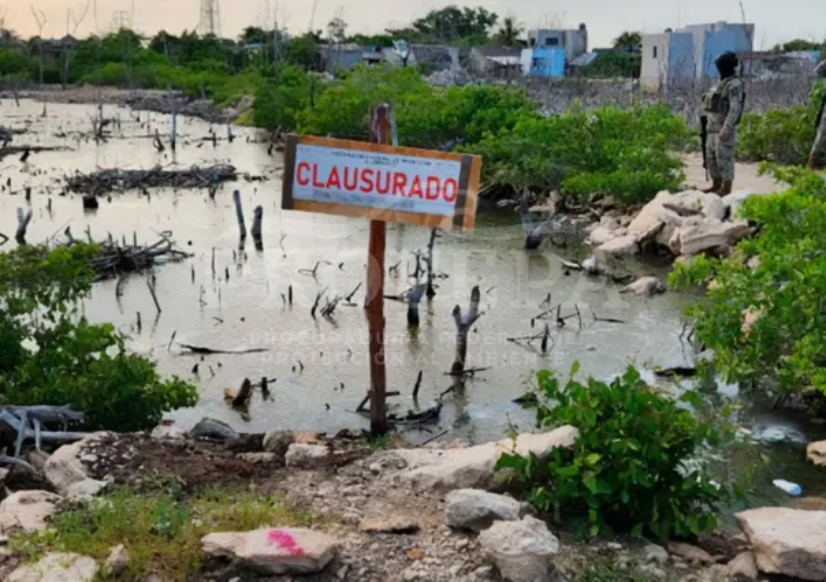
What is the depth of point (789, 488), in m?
5.277
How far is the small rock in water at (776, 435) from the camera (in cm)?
610.2
